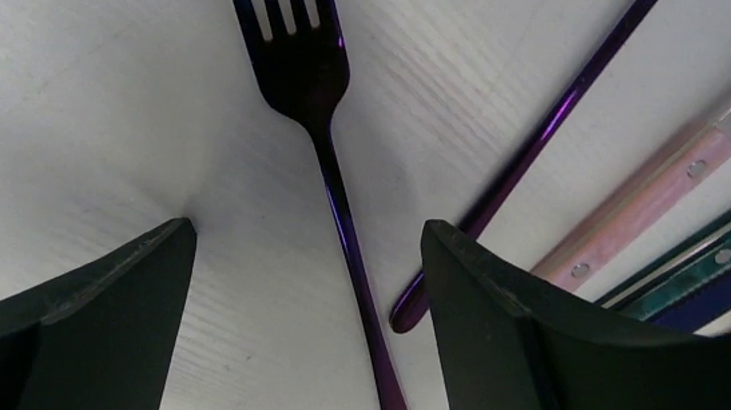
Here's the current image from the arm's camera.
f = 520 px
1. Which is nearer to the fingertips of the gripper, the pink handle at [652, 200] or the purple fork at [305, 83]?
the purple fork
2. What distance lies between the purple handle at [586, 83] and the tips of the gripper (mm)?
88 mm
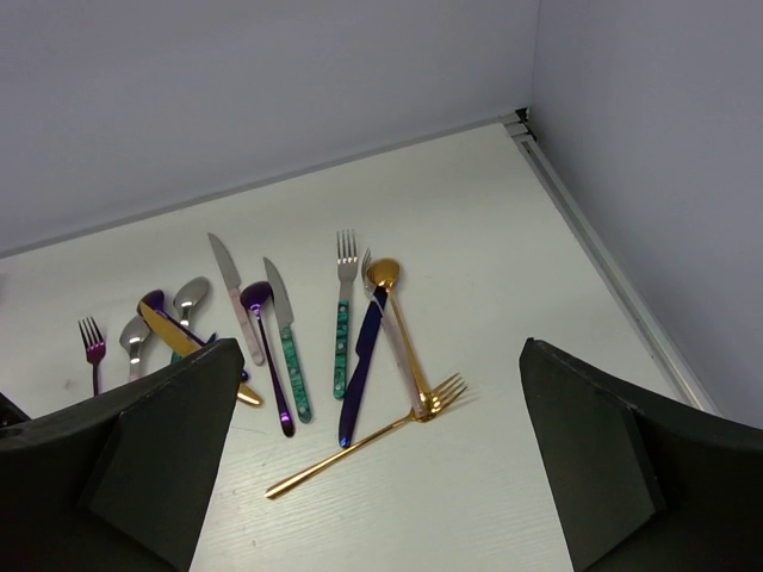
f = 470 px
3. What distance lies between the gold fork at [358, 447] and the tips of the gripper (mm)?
321 mm
